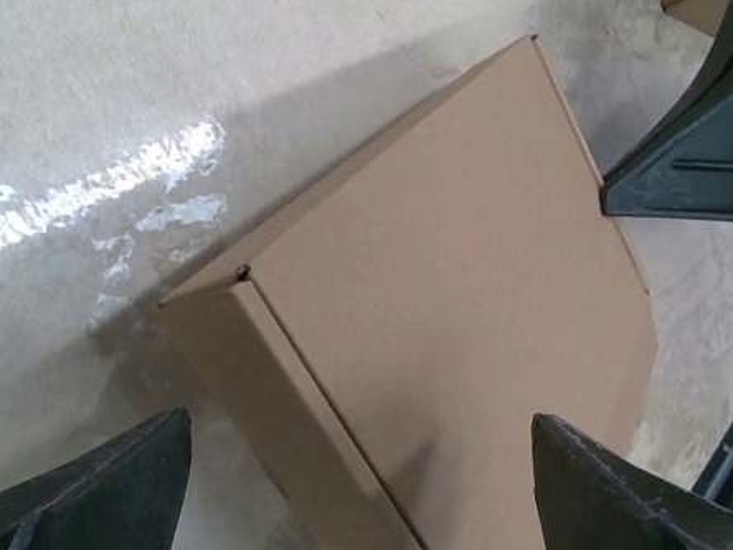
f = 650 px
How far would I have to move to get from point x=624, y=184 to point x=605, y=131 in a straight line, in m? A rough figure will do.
0.12 m
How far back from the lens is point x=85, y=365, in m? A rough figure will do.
0.21 m
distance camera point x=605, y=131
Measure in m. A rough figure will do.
0.38 m
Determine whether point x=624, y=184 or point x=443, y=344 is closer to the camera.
point x=443, y=344
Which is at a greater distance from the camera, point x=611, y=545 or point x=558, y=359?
point x=558, y=359
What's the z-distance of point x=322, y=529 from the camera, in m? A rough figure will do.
0.16 m
